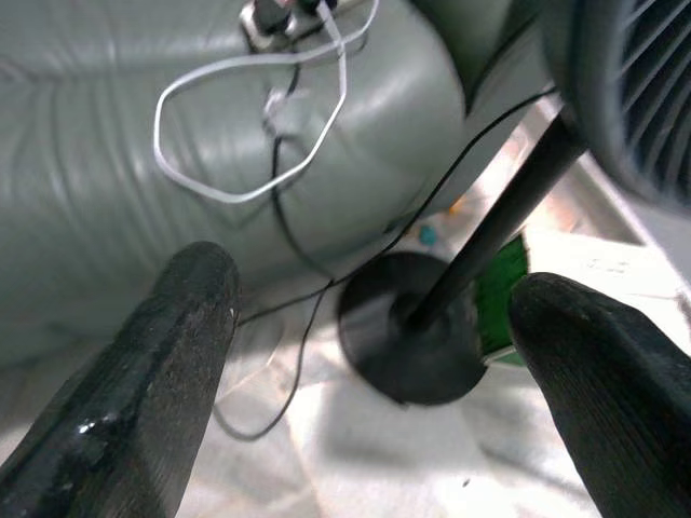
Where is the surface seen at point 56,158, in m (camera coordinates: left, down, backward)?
(0.264, -0.092, -0.390)

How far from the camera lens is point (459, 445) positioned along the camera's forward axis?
0.74 meters

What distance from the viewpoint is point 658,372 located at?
0.203 ft

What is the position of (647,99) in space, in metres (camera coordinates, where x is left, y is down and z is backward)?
(-0.125, -0.068, -0.184)

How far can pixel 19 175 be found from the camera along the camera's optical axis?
37.9cm

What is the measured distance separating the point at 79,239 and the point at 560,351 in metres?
0.43

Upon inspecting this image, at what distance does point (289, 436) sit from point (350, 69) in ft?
1.80

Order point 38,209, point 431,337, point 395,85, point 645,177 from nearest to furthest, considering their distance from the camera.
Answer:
point 645,177 → point 38,209 → point 395,85 → point 431,337

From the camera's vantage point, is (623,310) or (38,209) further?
(38,209)

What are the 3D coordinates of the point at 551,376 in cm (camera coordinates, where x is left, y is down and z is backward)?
(-4.0, 2.3, -8.7)

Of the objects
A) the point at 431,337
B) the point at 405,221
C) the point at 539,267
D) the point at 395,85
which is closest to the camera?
the point at 395,85

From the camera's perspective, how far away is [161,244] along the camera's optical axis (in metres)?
0.42

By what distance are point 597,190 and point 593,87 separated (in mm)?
878

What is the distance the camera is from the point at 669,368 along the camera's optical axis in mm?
62

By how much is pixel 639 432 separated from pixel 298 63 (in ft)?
1.57

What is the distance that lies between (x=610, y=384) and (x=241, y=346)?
72.7 centimetres

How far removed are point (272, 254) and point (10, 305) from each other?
0.845 feet

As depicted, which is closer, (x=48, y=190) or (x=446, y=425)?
(x=48, y=190)

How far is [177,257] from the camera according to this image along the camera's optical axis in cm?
9.3

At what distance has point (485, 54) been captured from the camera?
0.45 meters

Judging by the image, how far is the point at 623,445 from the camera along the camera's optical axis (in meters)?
0.07

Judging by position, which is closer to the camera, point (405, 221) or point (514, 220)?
point (514, 220)

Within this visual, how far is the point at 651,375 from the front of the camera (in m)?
0.06
